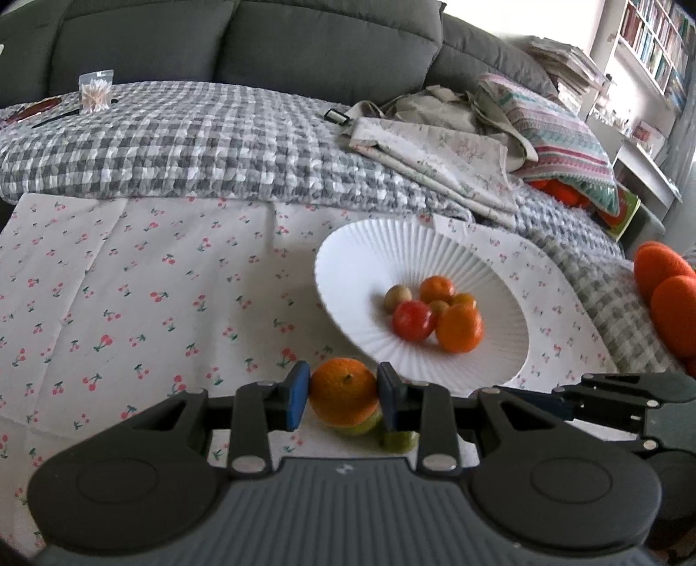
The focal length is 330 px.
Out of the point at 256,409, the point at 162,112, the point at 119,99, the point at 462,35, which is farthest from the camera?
the point at 462,35

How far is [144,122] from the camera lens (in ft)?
1.148

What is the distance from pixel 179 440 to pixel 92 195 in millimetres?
408

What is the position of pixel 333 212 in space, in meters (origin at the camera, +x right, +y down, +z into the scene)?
(-0.013, -0.101, 0.399)

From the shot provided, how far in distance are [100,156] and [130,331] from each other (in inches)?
10.51

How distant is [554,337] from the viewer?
13.14 inches

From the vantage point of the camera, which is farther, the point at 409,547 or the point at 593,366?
the point at 593,366

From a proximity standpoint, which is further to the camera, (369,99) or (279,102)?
(369,99)

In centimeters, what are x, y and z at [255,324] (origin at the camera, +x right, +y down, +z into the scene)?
(-7.2, 2.6, 25.5)

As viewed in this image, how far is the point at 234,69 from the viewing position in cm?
66.9

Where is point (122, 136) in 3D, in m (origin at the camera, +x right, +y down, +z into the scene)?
(-0.298, -0.208, 0.322)

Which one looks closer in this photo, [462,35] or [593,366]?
[593,366]

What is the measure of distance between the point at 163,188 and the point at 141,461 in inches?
14.62

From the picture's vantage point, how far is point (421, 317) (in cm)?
26.4

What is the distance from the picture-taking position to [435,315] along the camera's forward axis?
0.280m

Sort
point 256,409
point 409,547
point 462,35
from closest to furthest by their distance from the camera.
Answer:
point 409,547, point 256,409, point 462,35

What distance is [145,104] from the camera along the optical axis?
0.431 m

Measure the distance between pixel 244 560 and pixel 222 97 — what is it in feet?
2.418

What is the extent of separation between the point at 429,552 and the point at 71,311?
307 millimetres

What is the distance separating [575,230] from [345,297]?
60.8cm

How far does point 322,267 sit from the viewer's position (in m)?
0.269

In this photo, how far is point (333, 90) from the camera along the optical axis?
72.8cm

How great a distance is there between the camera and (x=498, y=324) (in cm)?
29.6
